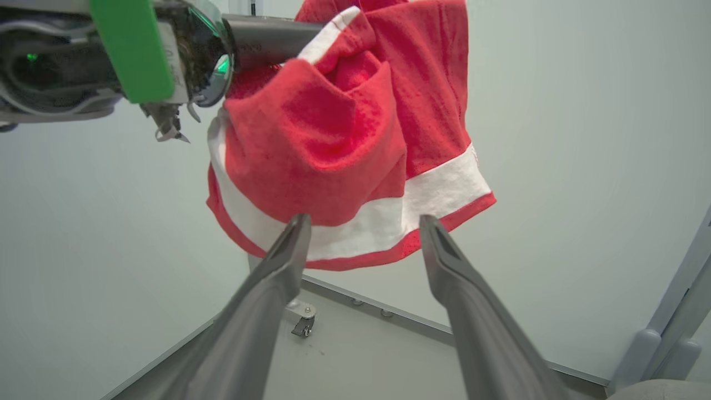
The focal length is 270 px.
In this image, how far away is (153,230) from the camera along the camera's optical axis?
519 mm

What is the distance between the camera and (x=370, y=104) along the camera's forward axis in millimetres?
129

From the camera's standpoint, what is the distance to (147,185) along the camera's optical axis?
49.3 cm

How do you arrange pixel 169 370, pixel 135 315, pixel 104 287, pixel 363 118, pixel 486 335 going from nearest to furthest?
pixel 486 335
pixel 363 118
pixel 104 287
pixel 135 315
pixel 169 370

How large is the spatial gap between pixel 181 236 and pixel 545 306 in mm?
804

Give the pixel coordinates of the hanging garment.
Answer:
(345,139)

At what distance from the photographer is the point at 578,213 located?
20.15 inches

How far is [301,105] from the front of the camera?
12.1 centimetres

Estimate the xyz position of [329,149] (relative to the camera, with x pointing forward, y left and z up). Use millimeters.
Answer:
(127, 12, 23)

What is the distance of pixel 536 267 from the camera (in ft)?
1.874

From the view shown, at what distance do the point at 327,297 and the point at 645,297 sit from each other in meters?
0.787

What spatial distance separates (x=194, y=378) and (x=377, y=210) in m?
0.121

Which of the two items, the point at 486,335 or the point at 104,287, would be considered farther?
the point at 104,287

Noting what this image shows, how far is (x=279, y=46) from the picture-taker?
14.9 cm

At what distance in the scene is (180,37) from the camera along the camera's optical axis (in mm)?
122

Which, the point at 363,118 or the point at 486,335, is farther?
the point at 363,118

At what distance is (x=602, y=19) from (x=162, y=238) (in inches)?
34.41

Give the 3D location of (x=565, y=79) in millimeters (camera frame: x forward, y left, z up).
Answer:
(459, -366, 209)
